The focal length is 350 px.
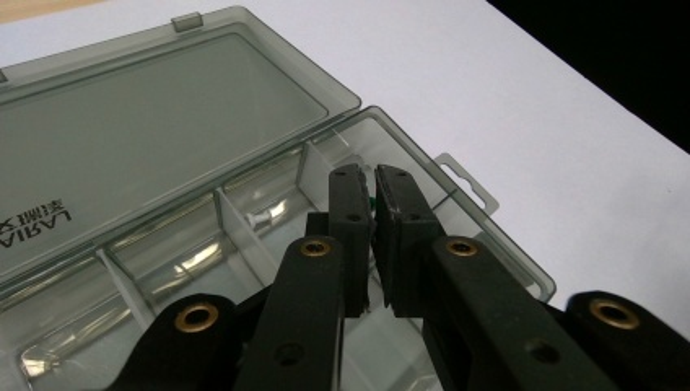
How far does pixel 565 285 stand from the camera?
21.5cm

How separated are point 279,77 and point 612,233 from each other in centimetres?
25.6

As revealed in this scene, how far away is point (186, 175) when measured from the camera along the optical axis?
189 mm

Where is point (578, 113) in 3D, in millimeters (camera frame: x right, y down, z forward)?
(206, -73, 310)

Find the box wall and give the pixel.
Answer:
(489, 237)

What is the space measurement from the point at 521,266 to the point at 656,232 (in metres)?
0.169

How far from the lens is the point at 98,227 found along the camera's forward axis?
15.3 cm

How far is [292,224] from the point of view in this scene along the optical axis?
19.4 centimetres

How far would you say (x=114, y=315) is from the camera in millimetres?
152

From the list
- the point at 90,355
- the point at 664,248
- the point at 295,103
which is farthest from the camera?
the point at 664,248

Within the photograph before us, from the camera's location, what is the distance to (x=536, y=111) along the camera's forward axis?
0.297 m

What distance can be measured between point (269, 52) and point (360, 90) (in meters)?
0.069

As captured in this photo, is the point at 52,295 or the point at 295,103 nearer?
the point at 52,295

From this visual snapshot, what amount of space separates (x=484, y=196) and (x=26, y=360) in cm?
21.6

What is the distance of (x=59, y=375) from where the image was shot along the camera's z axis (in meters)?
0.138

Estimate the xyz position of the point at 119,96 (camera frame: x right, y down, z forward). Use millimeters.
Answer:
(-132, -58, 205)

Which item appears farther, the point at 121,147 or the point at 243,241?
the point at 121,147

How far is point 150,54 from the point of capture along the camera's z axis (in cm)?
22.5
